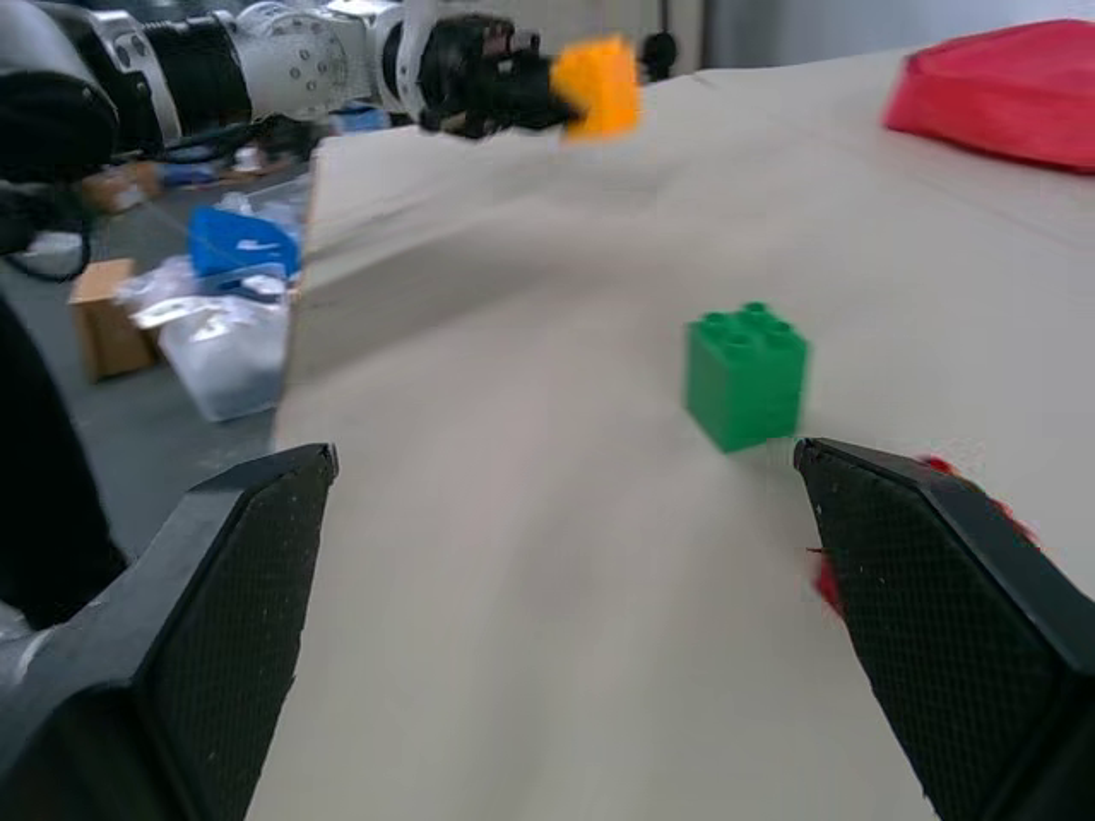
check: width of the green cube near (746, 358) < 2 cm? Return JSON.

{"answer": false}

